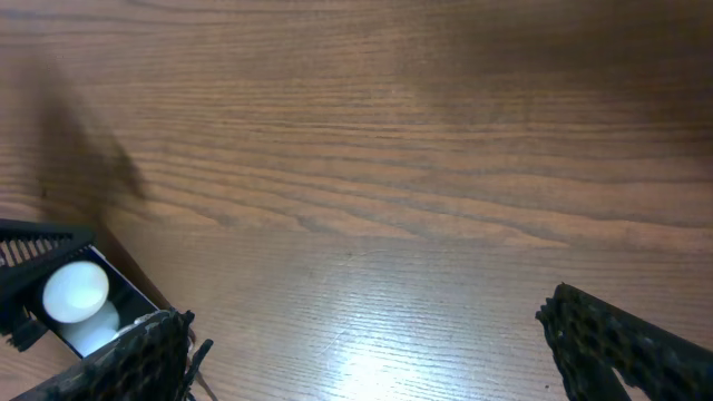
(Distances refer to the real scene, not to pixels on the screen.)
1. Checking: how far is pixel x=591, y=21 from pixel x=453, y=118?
About 116 millimeters.
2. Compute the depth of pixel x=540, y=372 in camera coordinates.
That's 258 millimeters.
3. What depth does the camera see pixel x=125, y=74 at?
Pixel x=125, y=74 sits about 371 millimeters away.
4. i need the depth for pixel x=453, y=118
It's about 281 millimeters away.
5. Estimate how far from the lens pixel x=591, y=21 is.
258 millimeters, roughly.
